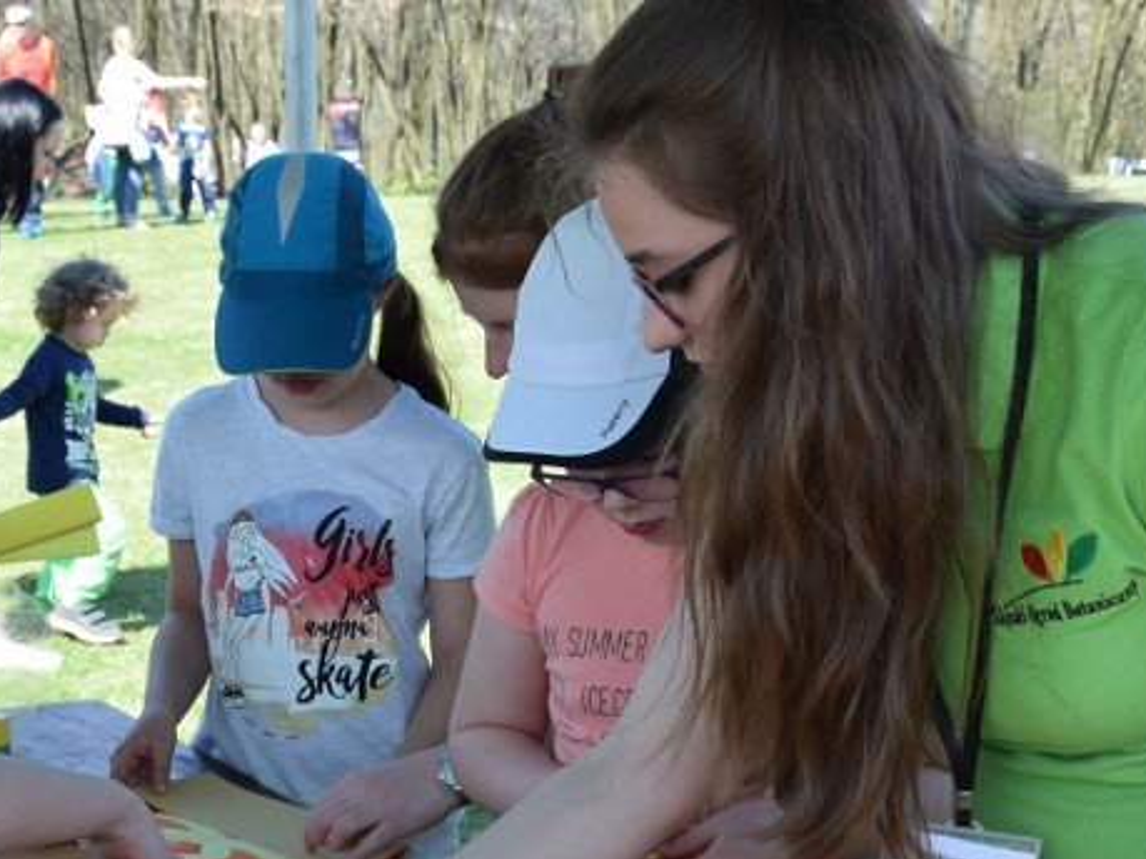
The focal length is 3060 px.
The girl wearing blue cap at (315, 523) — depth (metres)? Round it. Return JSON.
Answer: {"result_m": 2.83}
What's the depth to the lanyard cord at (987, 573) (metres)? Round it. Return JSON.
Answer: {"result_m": 1.86}
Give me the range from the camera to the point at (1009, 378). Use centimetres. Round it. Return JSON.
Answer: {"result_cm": 183}
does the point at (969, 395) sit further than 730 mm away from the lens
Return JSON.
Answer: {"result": true}
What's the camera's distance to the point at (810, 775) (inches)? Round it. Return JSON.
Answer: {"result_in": 75}
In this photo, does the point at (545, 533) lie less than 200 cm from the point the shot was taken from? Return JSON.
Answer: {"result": false}
